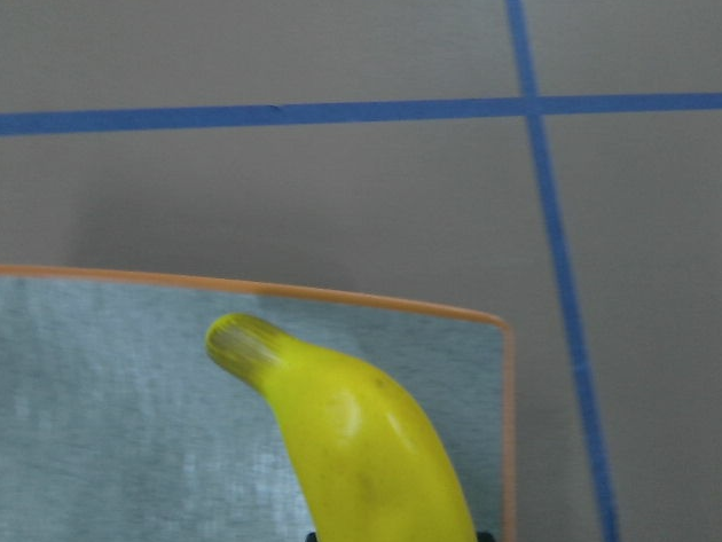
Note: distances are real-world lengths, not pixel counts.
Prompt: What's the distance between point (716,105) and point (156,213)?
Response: 32.8 centimeters.

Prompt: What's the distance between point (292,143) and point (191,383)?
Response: 12.8 centimeters.

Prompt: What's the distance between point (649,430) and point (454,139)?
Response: 18.8 centimeters.

